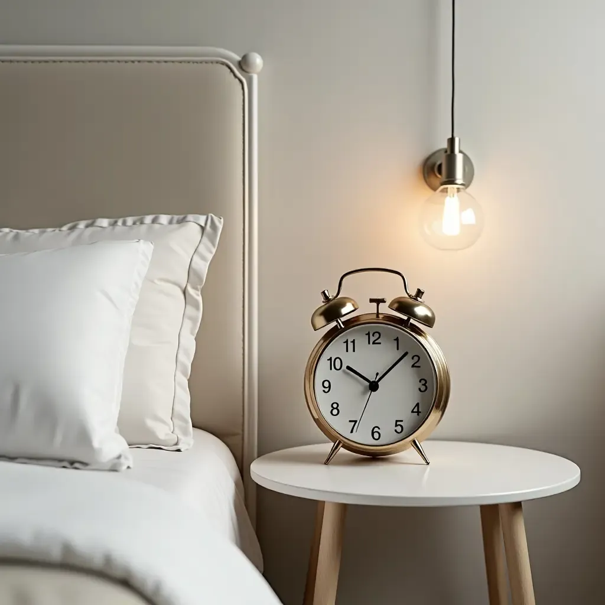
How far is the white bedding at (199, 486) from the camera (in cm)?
119.0
